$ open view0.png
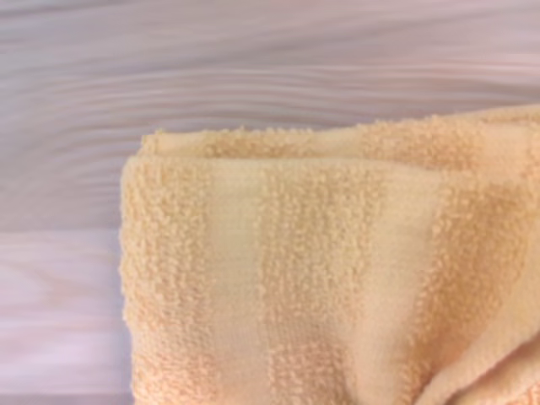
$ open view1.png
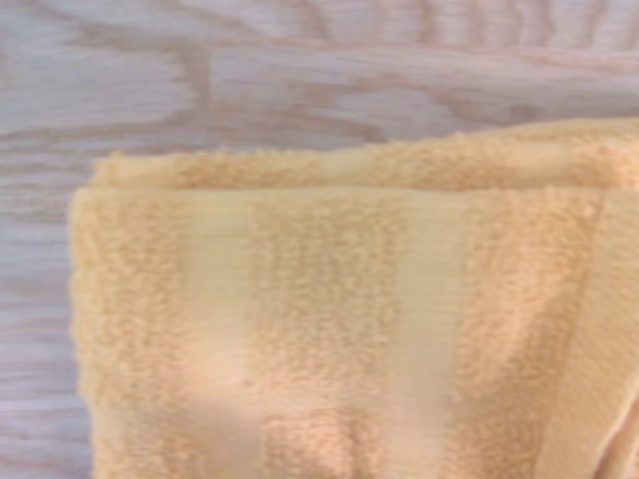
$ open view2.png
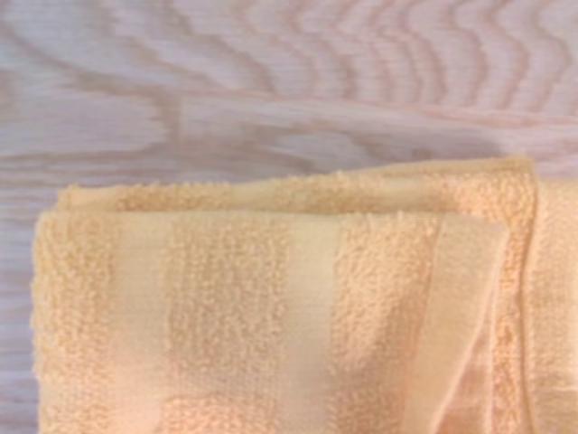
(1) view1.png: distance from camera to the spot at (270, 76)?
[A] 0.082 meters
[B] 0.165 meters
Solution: [B]
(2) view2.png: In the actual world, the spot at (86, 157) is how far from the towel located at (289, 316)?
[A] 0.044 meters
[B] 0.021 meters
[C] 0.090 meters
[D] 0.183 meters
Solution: [C]
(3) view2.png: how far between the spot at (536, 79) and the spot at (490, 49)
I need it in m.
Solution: 0.020 meters
